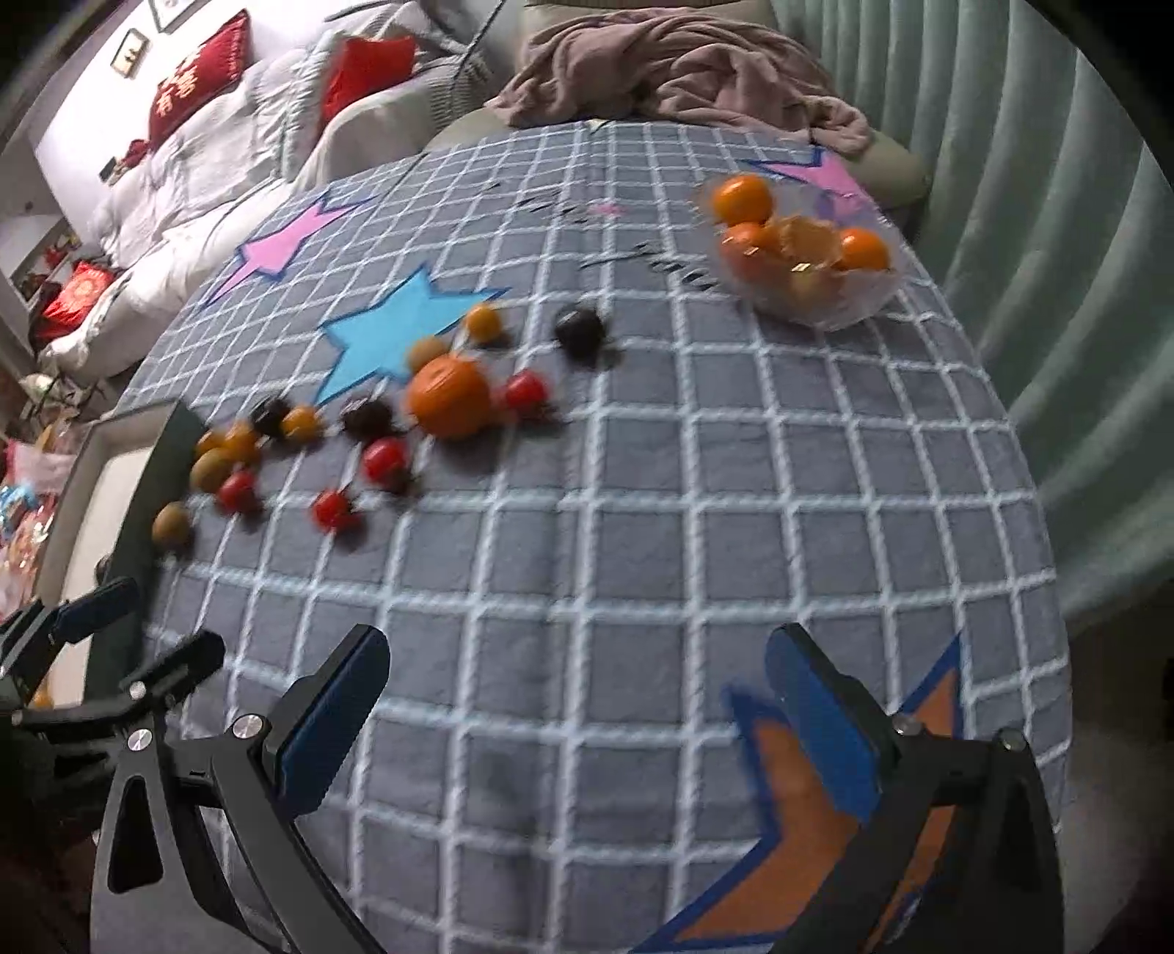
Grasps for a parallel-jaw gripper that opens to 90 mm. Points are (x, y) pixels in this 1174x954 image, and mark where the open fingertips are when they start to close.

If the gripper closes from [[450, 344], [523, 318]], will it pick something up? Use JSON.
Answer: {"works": true}

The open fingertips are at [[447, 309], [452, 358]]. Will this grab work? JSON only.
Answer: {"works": false, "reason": "misses"}

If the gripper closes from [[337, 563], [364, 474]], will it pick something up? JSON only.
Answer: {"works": false, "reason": "blocked"}

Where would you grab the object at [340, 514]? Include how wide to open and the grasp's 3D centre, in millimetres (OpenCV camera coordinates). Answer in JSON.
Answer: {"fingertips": [[340, 556], [343, 484]], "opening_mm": 36, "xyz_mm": [-104, 7, 180]}

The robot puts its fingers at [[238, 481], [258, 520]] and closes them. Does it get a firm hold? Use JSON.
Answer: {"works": true}

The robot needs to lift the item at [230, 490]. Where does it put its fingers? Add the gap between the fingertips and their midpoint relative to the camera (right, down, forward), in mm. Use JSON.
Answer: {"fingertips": [[212, 529], [285, 467]], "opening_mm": 59, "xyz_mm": [-175, -1, 193]}

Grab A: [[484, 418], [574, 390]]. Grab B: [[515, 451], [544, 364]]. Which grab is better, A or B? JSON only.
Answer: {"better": "B", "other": "blocked"}

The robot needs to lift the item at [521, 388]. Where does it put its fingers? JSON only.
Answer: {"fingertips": [[528, 448], [531, 365]]}

